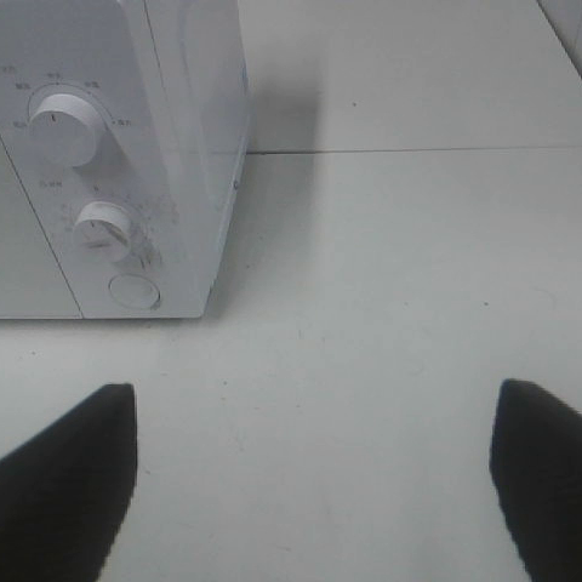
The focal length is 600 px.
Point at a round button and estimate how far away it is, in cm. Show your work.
Position in the image: (133, 291)
Edge pixels: (109, 291), (158, 291)
Span in pixels = 158 - 109 = 49 px
True span ≈ 3.5 cm
Distance = focal length * true span / span in pixels = 600 * 3.5 / 49 = 42.9 cm
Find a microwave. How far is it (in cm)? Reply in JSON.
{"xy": [90, 120], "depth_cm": 32.8}
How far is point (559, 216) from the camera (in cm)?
55.2
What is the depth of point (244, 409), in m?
0.417
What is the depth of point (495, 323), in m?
0.464
